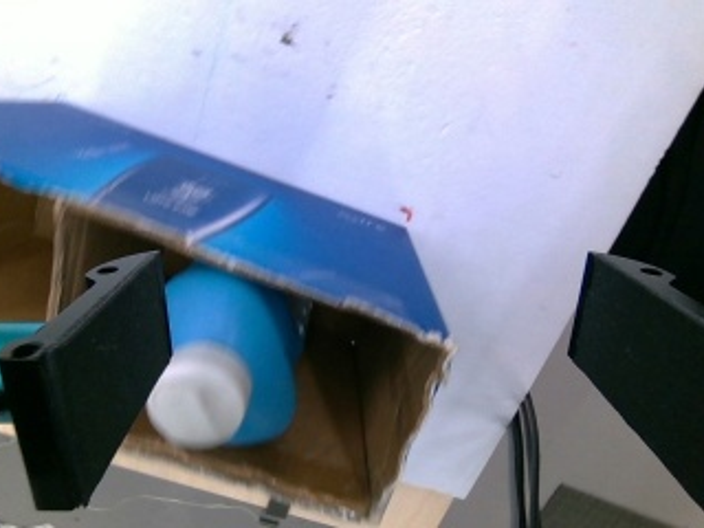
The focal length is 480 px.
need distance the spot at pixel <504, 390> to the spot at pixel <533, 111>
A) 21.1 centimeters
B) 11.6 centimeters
A
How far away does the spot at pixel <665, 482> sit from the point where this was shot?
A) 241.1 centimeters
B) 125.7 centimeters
B
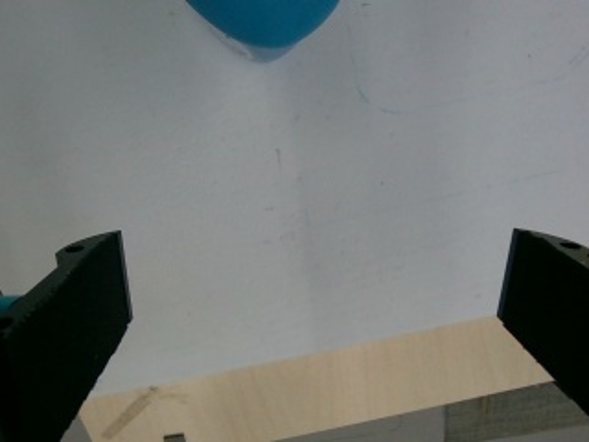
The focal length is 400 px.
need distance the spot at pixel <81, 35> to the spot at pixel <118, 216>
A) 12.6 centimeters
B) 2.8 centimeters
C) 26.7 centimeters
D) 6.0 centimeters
A
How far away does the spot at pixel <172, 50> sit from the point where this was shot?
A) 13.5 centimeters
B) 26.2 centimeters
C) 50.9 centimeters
B
